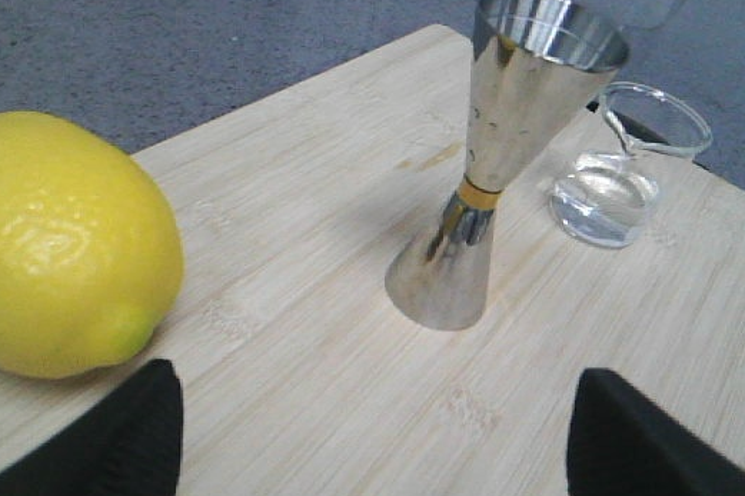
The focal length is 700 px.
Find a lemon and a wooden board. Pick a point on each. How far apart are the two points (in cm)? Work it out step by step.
Lemon: at (53, 242), depth ≈ 17.8 cm
Wooden board: at (368, 448), depth ≈ 21.5 cm
Offset across the image ≈ 10.1 cm
Depth offset = 21.5 − 17.8 = 3.7 cm
Straight-line distance = √(offset across the image² + depth offset²) = √(10.1² + 3.7²) = 10.8 cm
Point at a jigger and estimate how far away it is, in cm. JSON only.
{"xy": [542, 23], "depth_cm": 21.9}
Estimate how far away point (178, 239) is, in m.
0.21
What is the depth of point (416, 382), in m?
0.24
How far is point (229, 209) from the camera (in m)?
0.28
